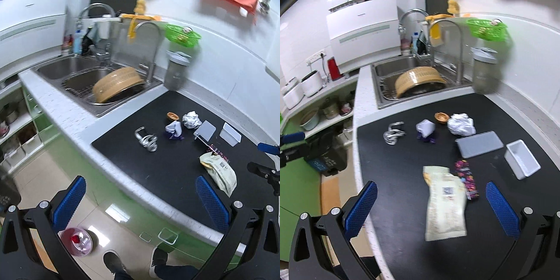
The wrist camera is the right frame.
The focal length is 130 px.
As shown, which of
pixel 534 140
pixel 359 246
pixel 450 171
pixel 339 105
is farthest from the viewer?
pixel 339 105

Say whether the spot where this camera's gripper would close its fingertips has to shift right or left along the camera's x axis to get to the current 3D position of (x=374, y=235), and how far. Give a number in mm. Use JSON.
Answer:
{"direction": "left", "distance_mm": 98}

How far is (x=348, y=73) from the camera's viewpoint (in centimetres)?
92.3

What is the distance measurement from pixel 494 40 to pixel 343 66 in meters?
1.071

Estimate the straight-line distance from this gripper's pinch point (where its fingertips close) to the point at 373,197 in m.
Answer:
0.060

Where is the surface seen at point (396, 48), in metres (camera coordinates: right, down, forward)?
(-0.211, -0.765, 0.906)

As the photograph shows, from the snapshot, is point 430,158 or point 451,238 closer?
point 451,238

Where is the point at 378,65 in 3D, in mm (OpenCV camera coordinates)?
(-344, -589, 892)

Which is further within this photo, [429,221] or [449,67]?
[449,67]

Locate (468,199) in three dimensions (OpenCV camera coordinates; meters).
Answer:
(0.086, 0.107, 0.208)

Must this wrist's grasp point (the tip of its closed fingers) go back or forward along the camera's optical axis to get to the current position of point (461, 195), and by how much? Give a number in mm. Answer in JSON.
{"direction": "forward", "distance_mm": 62}

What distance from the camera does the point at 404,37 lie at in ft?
2.968

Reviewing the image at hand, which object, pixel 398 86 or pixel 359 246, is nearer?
pixel 398 86

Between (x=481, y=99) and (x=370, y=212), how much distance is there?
46.6 centimetres

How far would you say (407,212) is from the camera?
0.674 ft

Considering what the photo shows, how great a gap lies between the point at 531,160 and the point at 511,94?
0.938 feet

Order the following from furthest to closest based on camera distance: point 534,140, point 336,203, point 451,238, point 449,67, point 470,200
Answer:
point 336,203, point 449,67, point 534,140, point 470,200, point 451,238

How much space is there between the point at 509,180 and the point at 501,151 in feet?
0.246

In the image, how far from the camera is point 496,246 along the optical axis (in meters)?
0.140

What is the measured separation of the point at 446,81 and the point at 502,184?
0.472m

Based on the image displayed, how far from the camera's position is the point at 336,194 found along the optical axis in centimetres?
106.6

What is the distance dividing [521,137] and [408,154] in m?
0.308

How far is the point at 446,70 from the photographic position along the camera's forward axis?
0.633m

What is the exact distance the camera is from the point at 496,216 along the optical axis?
0.176 meters

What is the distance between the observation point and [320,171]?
1.227 m

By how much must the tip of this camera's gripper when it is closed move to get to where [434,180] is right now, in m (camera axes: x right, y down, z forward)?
(0.010, 0.025, 0.086)

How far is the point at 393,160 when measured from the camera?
0.281 meters
